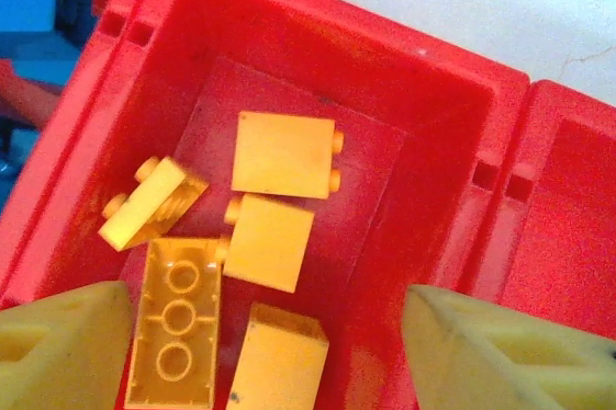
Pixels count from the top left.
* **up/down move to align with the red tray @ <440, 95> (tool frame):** Up 2 cm
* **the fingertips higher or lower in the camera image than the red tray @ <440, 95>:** Lower
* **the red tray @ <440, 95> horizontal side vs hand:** Right
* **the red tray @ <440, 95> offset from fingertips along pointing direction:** 7 cm
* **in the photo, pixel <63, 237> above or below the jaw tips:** Above
